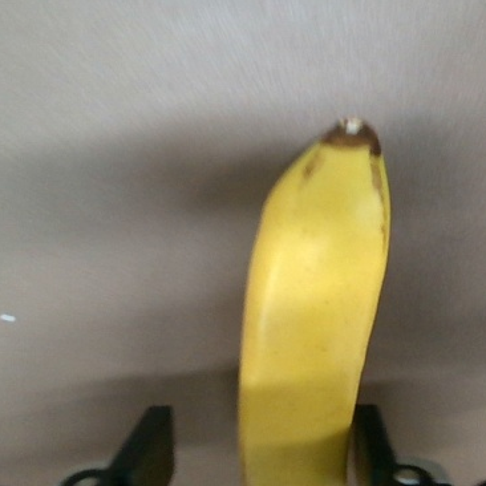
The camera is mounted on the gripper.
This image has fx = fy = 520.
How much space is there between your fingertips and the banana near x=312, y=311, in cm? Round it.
6
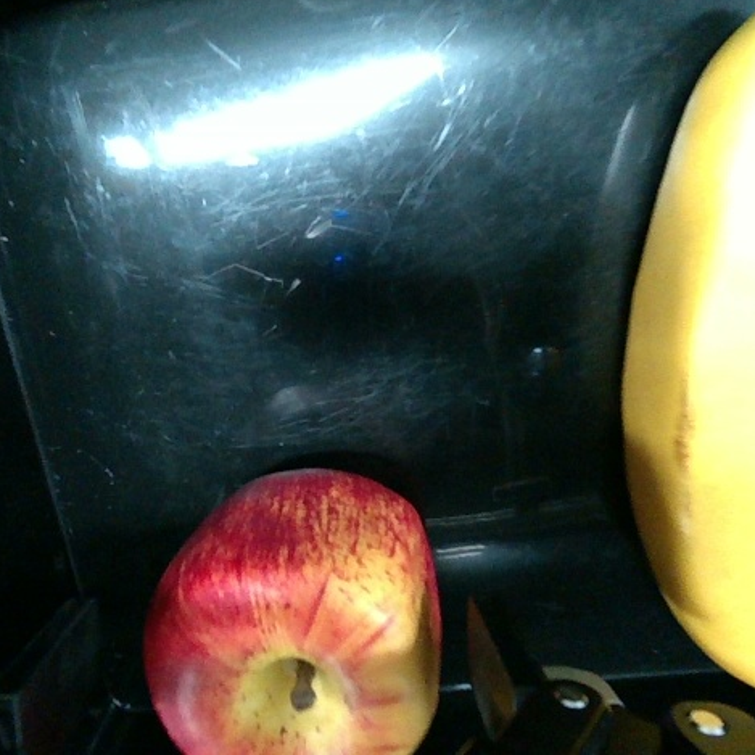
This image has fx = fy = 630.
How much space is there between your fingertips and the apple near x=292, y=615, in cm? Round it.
4
